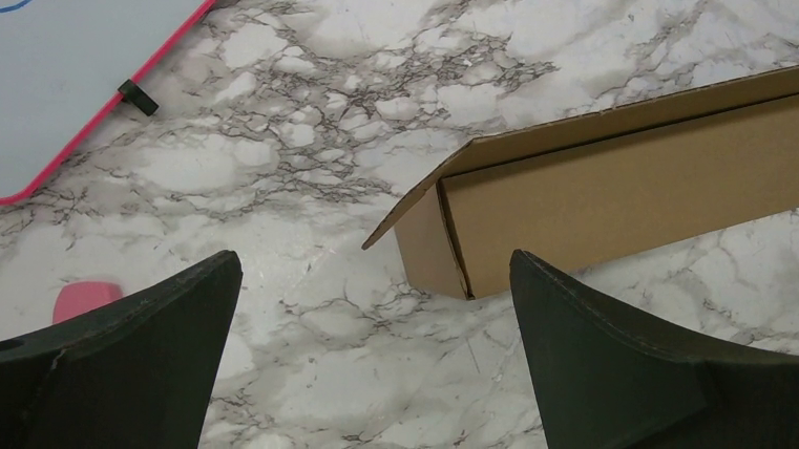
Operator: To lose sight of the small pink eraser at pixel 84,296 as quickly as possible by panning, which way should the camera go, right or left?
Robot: Right.
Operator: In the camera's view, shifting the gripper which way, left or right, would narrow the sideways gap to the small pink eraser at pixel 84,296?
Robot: Left.
